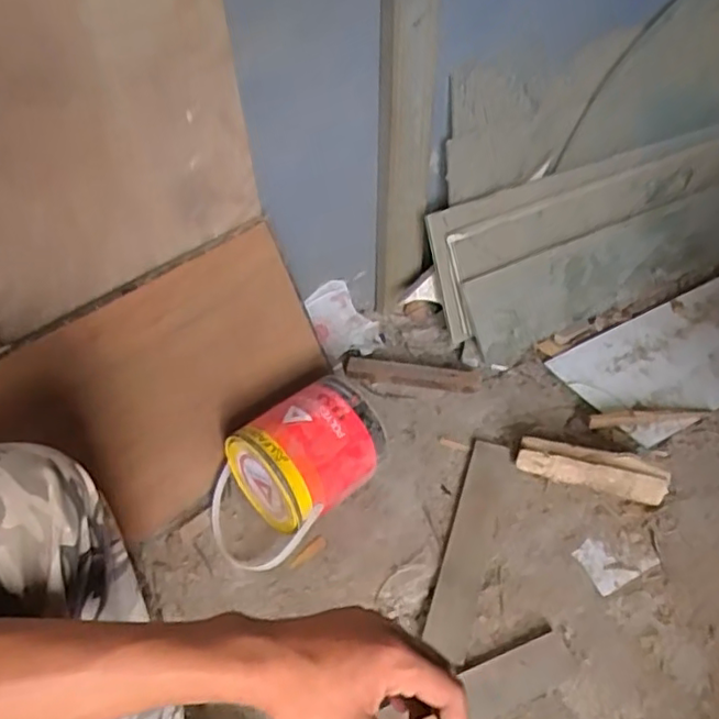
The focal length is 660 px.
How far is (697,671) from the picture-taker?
2.454 feet

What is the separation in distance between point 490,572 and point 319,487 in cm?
24.5

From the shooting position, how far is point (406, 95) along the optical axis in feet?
3.428

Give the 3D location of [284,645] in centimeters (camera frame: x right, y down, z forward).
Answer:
(-4.3, 16.2, 37.6)

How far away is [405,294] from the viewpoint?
3.786 feet

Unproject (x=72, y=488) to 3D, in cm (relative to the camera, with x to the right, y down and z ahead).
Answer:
(-18.9, 8.5, 43.6)

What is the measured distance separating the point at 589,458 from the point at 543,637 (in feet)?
0.864

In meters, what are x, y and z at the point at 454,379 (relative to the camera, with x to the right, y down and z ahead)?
(0.155, 0.033, 1.083)

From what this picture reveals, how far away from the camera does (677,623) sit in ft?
2.584

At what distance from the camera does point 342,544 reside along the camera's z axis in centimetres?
87.9

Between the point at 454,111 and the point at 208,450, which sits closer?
the point at 208,450

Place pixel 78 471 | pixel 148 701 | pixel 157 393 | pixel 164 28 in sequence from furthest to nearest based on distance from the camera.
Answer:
pixel 157 393 → pixel 164 28 → pixel 78 471 → pixel 148 701

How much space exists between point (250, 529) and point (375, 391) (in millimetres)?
313

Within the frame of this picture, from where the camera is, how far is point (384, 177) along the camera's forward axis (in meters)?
1.172

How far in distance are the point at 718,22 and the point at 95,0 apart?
1213 millimetres

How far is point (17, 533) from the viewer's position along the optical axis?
402 mm

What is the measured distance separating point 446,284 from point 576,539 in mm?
456

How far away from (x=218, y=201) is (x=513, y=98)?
1.882 ft

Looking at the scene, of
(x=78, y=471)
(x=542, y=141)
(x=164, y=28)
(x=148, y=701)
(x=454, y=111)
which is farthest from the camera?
(x=542, y=141)

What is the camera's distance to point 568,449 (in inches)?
36.77

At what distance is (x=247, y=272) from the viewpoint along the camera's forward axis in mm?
901

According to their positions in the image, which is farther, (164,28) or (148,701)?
(164,28)

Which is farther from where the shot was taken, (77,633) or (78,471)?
(78,471)
